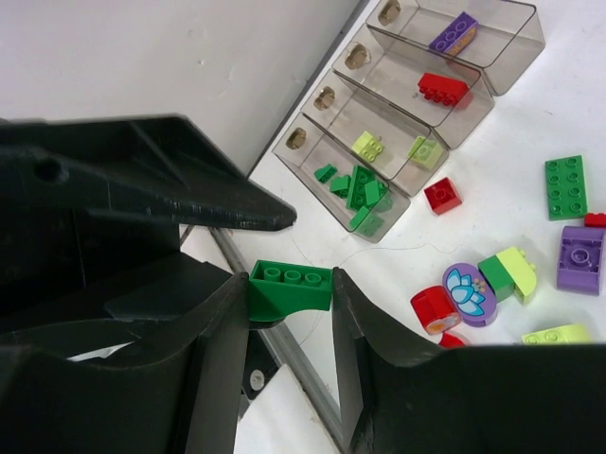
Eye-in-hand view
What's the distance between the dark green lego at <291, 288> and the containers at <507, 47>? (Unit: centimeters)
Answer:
40.4 centimeters
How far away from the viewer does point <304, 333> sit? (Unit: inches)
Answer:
21.4 inches
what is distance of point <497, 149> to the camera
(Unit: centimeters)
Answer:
43.1 centimeters
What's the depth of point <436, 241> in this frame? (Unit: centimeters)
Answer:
44.8 centimeters
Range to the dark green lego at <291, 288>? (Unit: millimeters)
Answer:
139 millimeters
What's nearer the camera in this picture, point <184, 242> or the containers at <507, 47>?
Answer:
the containers at <507, 47>
